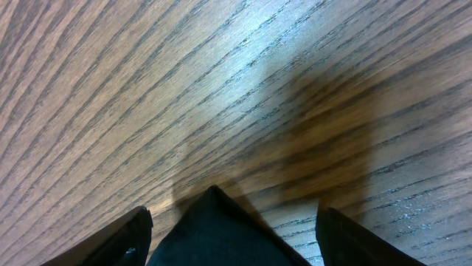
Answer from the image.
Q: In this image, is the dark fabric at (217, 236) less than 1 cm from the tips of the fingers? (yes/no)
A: No
